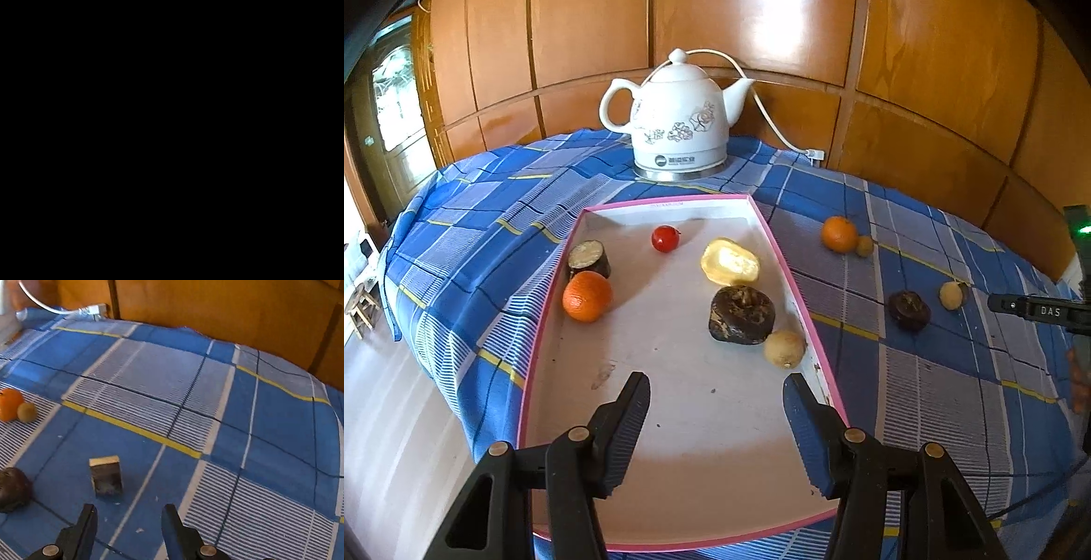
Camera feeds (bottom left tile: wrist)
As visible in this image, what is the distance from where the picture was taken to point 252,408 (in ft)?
0.807

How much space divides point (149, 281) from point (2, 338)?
30.1 centimetres

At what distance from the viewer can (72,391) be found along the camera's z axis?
0.241 m

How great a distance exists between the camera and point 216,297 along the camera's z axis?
0.310 metres

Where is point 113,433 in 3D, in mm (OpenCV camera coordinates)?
(-59, 14, 208)

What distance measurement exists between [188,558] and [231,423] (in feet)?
0.575

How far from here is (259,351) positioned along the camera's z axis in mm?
333

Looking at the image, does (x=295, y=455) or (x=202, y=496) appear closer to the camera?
(x=202, y=496)

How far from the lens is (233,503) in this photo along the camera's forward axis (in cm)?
17.3

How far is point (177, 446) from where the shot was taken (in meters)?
0.205

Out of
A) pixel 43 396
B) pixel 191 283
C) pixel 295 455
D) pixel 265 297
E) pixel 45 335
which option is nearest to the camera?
pixel 295 455

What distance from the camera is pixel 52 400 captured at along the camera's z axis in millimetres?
230

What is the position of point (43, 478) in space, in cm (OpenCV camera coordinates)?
(-11.8, 5.3, 16.8)

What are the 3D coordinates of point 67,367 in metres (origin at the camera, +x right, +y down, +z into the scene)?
(-0.143, -0.078, 0.271)

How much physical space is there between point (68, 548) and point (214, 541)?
0.123 meters

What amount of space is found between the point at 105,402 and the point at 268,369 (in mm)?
243

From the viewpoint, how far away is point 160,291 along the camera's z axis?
33.1 cm

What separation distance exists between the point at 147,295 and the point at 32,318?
0.996ft

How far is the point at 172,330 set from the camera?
1.121 feet

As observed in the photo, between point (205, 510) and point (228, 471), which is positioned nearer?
point (205, 510)

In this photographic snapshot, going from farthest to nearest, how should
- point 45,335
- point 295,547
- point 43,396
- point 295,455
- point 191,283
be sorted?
point 45,335, point 191,283, point 43,396, point 295,455, point 295,547

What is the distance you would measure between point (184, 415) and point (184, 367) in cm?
8.4
